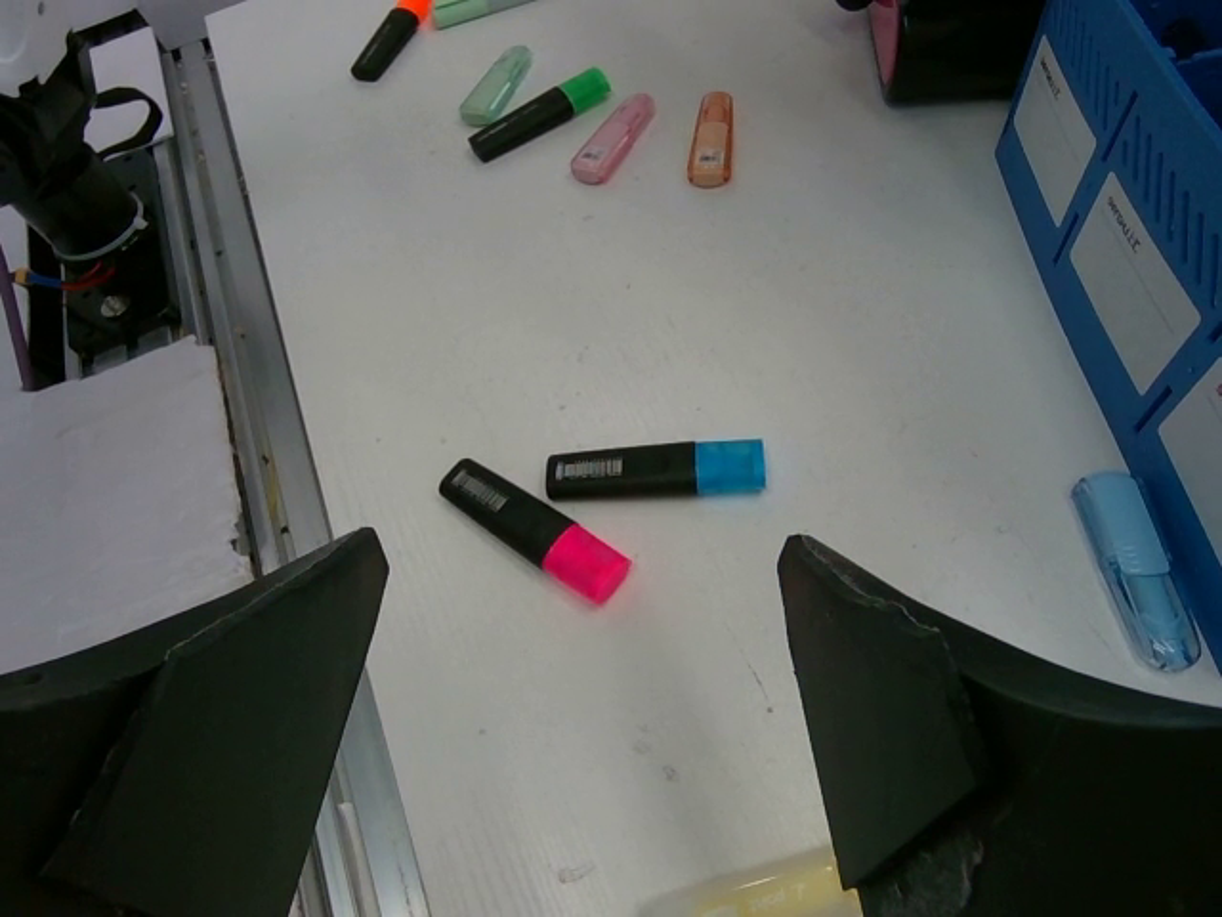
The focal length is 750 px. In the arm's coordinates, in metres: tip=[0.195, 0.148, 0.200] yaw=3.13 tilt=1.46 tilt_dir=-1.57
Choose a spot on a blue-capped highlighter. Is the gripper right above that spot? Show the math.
Blue-capped highlighter: pixel (1131, 554)
Spot straight below the gripper: (650, 753)
Error right in the picture: about 0.202 m
Error up in the picture: about 0.068 m
Picture right, in the arm's axes = (cos(yaw), sin(yaw)) = (cos(3.13), sin(3.13)) = (-1.000, 0.012)
Picture up, in the arm's axes = (-sin(yaw), cos(yaw)) = (-0.012, -1.000)
Move = error right * picture right + error up * picture up = 0.202 * (-1.000, 0.012) + 0.068 * (-0.012, -1.000) = (-0.203, -0.066) m
Goal = tip + move = (0.195, 0.148) + (-0.203, -0.066) = (-0.008, 0.082) m
Length of the move = sqrt((-0.203)^2 + (-0.066)^2) = 0.213 m
Lined up (within 0.02 m)? 0.213 >= 0.02, so no
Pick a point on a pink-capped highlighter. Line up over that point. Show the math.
Pink-capped highlighter: pixel (608, 148)
Spot straight below the gripper: (650, 753)
Error right in the picture: about -0.015 m
Error up in the picture: about 0.369 m
Picture right, in the arm's axes = (cos(yaw), sin(yaw)) = (cos(3.13), sin(3.13)) = (-1.000, 0.012)
Picture up, in the arm's axes = (-sin(yaw), cos(yaw)) = (-0.012, -1.000)
Move = error right * picture right + error up * picture up = -0.015 * (-1.000, 0.012) + 0.369 * (-0.012, -1.000) = (0.011, -0.369) m
Goal = tip + move = (0.195, 0.148) + (0.011, -0.369) = (0.206, -0.221) m
Length of the move = sqrt(0.011^2 + (-0.369)^2) = 0.369 m
Already lined up (within 0.02 m)? 0.369 >= 0.02, so no
